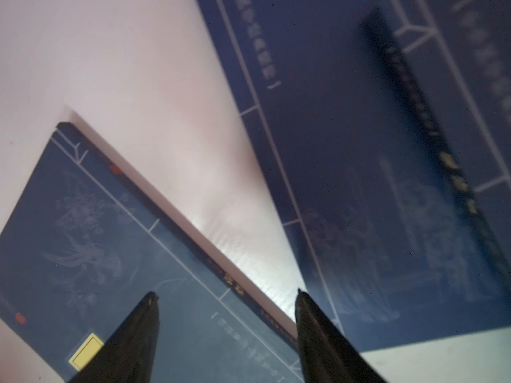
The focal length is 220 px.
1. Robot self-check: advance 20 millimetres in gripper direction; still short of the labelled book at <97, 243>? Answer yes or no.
yes
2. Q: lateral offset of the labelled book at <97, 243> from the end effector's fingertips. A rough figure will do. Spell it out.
left seventy-three millimetres
